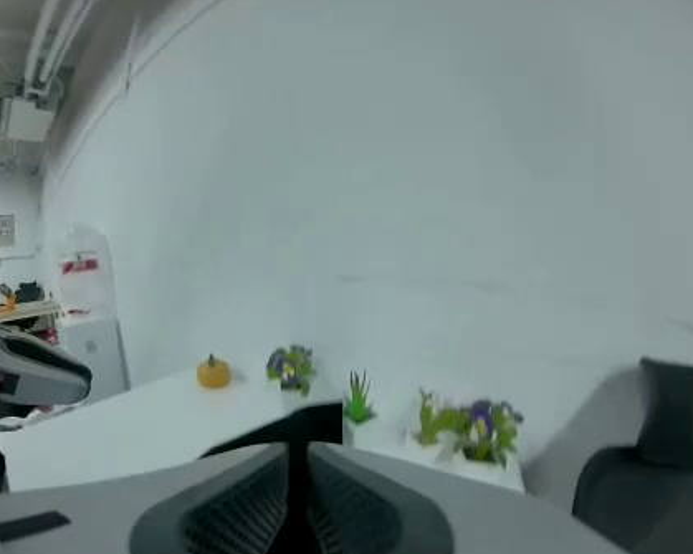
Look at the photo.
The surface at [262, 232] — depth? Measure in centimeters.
Roughly 60.4cm.
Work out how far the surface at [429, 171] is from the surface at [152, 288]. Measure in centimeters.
About 101.2cm, straight-line.
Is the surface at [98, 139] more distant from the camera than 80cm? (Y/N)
Y
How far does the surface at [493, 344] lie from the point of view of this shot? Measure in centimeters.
42.4cm.
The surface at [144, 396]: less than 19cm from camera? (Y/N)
N
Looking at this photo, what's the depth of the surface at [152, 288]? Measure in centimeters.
Estimated at 80.8cm.
